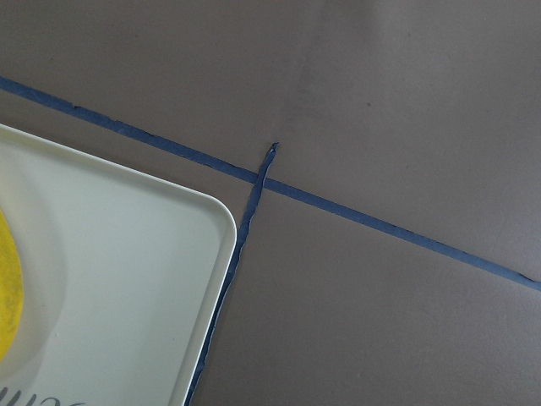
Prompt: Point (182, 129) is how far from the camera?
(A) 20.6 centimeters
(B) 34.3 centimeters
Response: (B)

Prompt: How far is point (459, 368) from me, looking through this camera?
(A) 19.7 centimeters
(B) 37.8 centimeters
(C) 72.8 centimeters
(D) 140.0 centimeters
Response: (B)

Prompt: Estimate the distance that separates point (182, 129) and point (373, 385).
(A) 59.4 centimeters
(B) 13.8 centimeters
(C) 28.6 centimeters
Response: (C)

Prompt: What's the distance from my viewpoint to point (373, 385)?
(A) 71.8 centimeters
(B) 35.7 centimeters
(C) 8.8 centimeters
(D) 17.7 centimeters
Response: (B)

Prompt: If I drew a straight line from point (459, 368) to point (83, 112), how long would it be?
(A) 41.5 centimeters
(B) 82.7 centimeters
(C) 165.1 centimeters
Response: (A)

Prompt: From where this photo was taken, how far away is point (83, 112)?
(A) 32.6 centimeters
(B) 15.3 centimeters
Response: (A)

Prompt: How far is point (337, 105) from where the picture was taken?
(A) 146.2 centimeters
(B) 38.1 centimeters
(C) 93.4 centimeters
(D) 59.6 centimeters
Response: (B)

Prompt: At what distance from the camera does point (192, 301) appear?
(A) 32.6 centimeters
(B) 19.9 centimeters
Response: (A)

